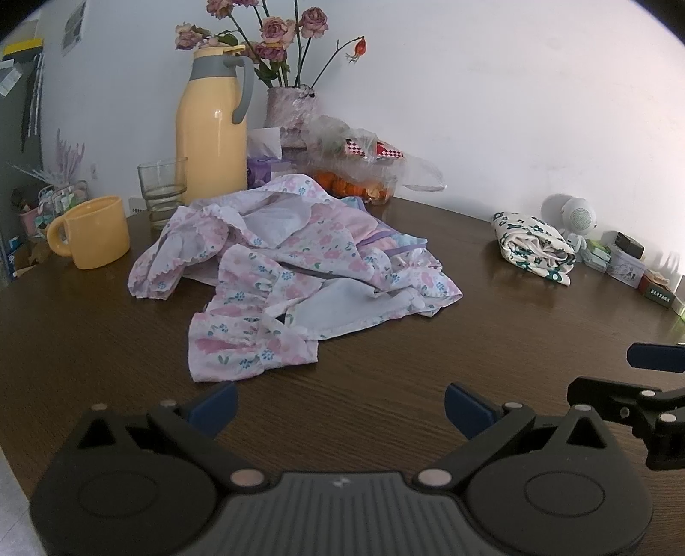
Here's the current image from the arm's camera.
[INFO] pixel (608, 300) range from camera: 41.0 cm
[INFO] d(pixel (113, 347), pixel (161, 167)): 30.7 cm
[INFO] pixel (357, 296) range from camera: 31.4 cm
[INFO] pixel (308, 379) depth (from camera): 23.2 cm
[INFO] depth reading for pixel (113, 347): 22.8 cm
